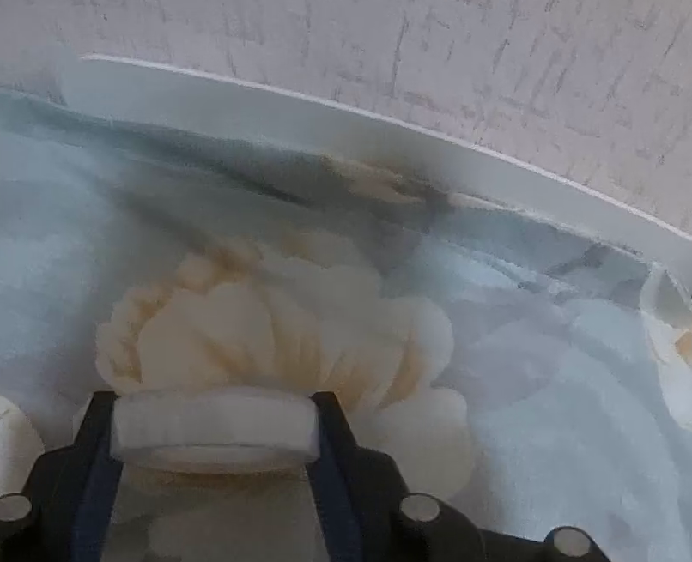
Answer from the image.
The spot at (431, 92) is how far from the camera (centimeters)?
I'd estimate 14.3 centimeters.
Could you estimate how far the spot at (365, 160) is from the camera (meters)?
The spot at (365, 160) sits about 0.166 meters away.
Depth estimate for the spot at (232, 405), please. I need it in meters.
Roughly 0.104 meters.
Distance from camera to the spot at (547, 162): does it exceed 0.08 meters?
Yes
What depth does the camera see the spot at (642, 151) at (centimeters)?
It's 13.8 centimeters away.
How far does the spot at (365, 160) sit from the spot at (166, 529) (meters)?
~0.124 meters
